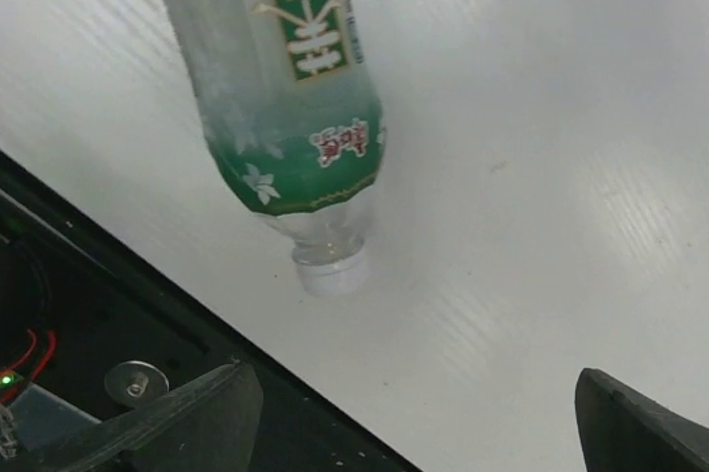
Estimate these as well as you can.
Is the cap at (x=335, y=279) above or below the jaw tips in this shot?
above
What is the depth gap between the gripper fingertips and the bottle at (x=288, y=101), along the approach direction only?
0.086 m
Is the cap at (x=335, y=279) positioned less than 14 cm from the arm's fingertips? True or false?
true
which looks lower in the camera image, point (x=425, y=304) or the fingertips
the fingertips
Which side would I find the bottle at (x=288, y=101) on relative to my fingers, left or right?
left
